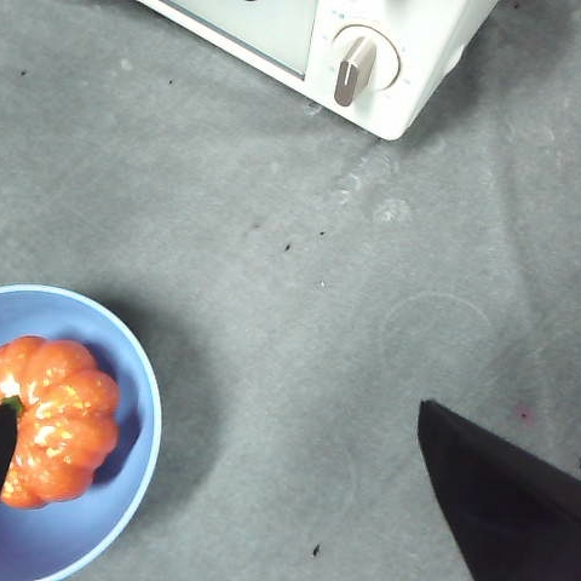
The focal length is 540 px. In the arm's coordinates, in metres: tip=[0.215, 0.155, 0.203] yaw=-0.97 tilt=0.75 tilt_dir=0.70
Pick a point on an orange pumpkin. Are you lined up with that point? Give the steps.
Orange pumpkin: at (68, 430)
Going straight down, the gripper lands at: (243, 469)
Offset right in the image ≈ -0.076 m
Offset up in the image ≈ 0.013 m
Image right, in the arm's axes = (cos(yaw), sin(yaw)) = (cos(-0.97), sin(-0.97)) = (0.565, -0.825)
Image up, in the arm's axes = (-sin(yaw), cos(yaw)) = (0.825, 0.565)
Move = offset right · image right + offset up · image up = -0.076 · (0.565, -0.825) + 0.013 · (0.825, 0.565) = (-0.032, 0.070) m
Target = tip + move = (0.215, 0.155) + (-0.032, 0.070) = (0.183, 0.225) m
Distance to move = √((-0.032)² + 0.070²) = 0.077 m
Lined up (within 0.02 m)? 0.077 ≥ 0.02, so no
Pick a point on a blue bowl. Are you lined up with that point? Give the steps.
Blue bowl: at (44, 544)
Going straight down, the gripper lands at: (243, 469)
Offset right in the image ≈ -0.093 m
Offset up in the image ≈ -0.035 m
Image right, in the arm's axes = (cos(yaw), sin(yaw)) = (cos(-0.97), sin(-0.97)) = (0.565, -0.825)
Image up, in the arm's axes = (-sin(yaw), cos(yaw)) = (0.825, 0.565)
Move = offset right · image right + offset up · image up = -0.093 · (0.565, -0.825) + (-0.035) · (0.825, 0.565) = (-0.081, 0.057) m
Target = tip + move = (0.215, 0.155) + (-0.081, 0.057) = (0.134, 0.212) m
Distance to move = √((-0.081)² + 0.057²) = 0.099 m
Lined up (within 0.02 m)? 0.099 ≥ 0.02, so no
